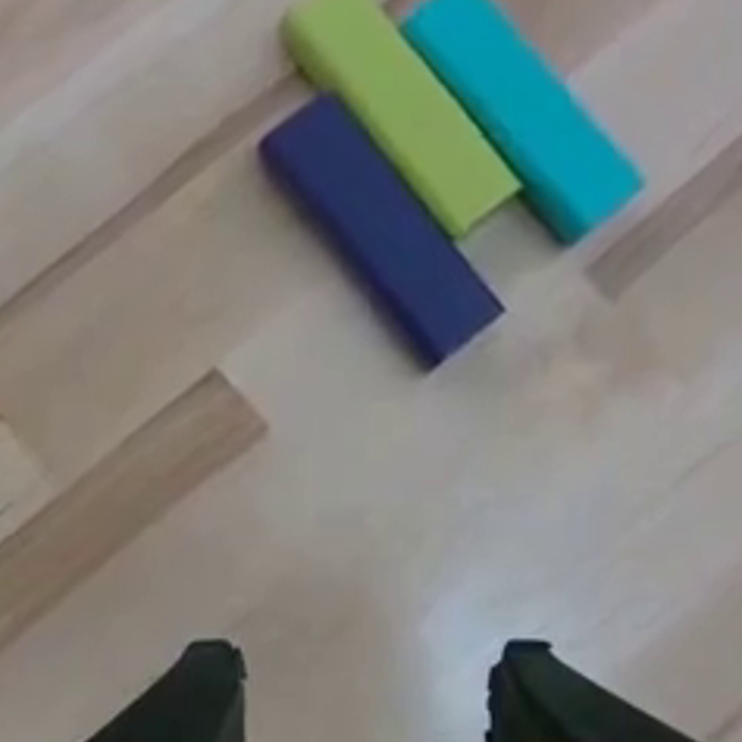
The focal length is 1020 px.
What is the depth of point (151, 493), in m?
0.272
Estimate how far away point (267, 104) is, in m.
0.281
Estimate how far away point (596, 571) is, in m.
0.277
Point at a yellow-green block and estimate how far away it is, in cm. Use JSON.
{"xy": [349, 45], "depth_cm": 26.9}
